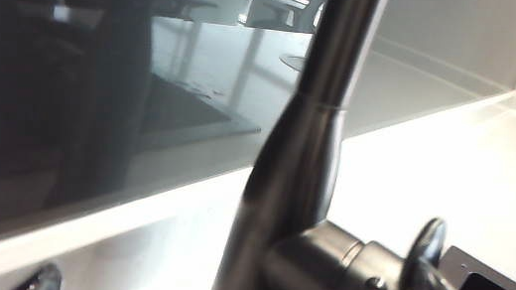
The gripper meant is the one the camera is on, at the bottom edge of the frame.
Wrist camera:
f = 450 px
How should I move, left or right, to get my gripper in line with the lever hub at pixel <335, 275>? Aligning the TCP with the lever hub at pixel <335, 275> requires a shift to the right.
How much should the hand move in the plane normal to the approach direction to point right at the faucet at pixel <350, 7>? In the gripper frame, pointing the fingers straight at the faucet at pixel <350, 7> calls for a shift of 3.7 centimetres right and 2.4 centimetres up.
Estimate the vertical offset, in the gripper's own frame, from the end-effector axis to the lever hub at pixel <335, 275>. In the end effector's frame, the vertical correction needed to align with the lever hub at pixel <335, 275> is 7.2 centimetres down.
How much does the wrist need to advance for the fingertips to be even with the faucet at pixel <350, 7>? Measured along the approach axis, the fingertips are short of the faucet at pixel <350, 7> by 10.9 centimetres.
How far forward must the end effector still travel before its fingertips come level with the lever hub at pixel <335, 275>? In the gripper's forward direction, the gap from the tips to the lever hub at pixel <335, 275> measures 6.0 centimetres.
